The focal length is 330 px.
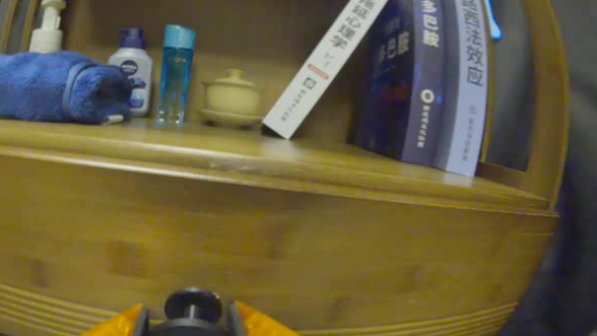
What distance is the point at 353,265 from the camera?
0.160 m

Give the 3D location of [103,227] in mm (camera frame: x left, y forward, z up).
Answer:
(85, 126, -30)

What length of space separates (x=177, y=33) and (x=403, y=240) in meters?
0.349

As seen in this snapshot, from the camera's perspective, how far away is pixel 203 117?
1.220 ft

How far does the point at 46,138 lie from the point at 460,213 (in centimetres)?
22.4

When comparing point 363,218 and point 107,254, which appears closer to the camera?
point 107,254

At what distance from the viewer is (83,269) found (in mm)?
126

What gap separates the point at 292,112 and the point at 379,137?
0.343ft

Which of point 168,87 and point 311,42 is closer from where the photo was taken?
point 168,87

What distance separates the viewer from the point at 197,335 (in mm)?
106

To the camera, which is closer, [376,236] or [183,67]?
[376,236]

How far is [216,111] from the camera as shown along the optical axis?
0.365 metres

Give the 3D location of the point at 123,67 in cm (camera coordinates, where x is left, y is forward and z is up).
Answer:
(20.8, 35.5, 14.9)

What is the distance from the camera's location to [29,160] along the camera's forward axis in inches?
4.38

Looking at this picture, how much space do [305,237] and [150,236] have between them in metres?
0.071

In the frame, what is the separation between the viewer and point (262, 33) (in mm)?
466

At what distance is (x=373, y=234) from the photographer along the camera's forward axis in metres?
0.160
